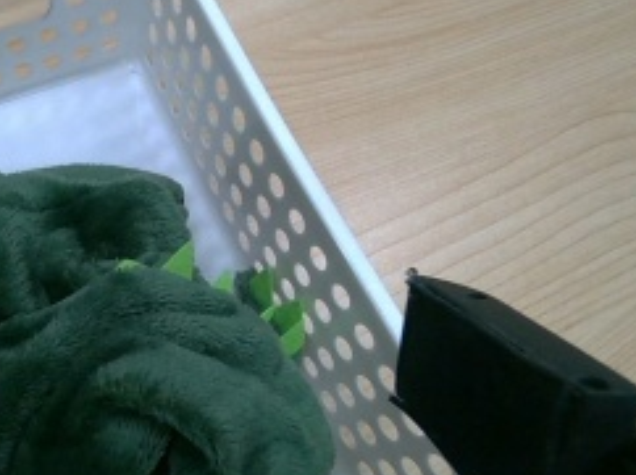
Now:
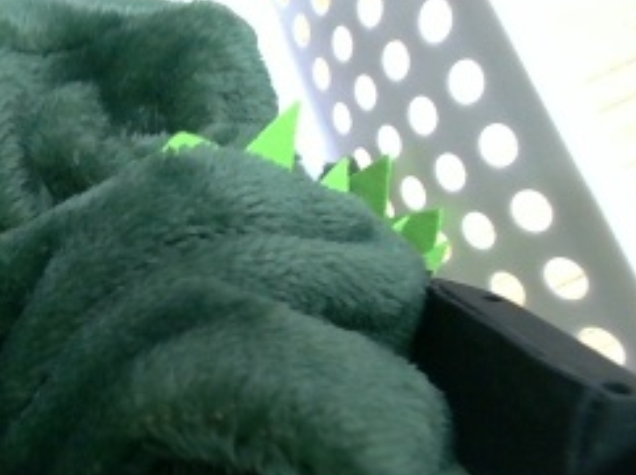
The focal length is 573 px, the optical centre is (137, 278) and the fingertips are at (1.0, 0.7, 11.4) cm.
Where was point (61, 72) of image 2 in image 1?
[52, 221]
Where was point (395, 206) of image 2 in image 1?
[280, 296]
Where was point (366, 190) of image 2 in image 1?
[259, 287]
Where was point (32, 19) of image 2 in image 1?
[34, 190]
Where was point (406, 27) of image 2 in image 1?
[264, 188]
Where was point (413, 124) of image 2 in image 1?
[279, 245]
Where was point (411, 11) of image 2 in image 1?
[265, 179]
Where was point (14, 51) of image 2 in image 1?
[22, 210]
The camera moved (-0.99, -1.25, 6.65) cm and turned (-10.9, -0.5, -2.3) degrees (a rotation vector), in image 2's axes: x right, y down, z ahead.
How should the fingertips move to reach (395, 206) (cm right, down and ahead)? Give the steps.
In image 1: (280, 296)
Lens distortion: small
Without the rotation = (280, 296) rotated by (10.9, 0.5, 2.3) degrees = (288, 192)
Disparity in x = 288 - 395 = -107 px
Pixels from centre = 288 - 137 = 151 px
Depth = (focal length * move right - pixels from centre * move ahead) / disparity = (573 * (-0.99) - 151 * 6.65) / (-107) = (-567.27 - 1004.15) / (-107) = -1571.42 / (-107) = 14.7 cm
Right of the camera = (x - centre x) * depth / focal length = (395 - 137) * 14.7 / 573 = 6.6 cm
Down from the camera = (y - centre y) * depth / focal length = (206 - 278) * 14.7 / 573 = -1.8 cm
Offset = (right, down, depth) - fingertips = (6.6, -1.8, 14.7) - (1.0, 0.7, 11.4) = (5.6, -2.5, 3.3) cm
If I closed now, would that point be between the fingertips? no
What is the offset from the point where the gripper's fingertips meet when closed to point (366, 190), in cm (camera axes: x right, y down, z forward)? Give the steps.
In image 1: (259, 287)
Lens distortion: small
Without the rotation = (259, 287) rotated by (10.9, 0.5, 2.3) degrees = (268, 182)
Disparity in x = 268 - 366 = -98 px
Pixels from centre = 268 - 137 = 131 px
Depth = (focal length * move right - pixels from centre * move ahead) / disparity = (573 * (-0.99) - 131 * 6.65) / (-98) = (-567.27 - 871.15) / (-98) = -1438.42 / (-98) = 14.7 cm
Right of the camera = (x - centre x) * depth / focal length = (366 - 137) * 14.7 / 573 = 5.9 cm
Down from the camera = (y - centre y) * depth / focal length = (190 - 278) * 14.7 / 573 = -2.3 cm
Offset = (right, down, depth) - fingertips = (5.9, -2.3, 14.7) - (1.0, 0.7, 11.4) = (4.9, -3.0, 3.3) cm
If I closed now, would that point be between the fingertips? no
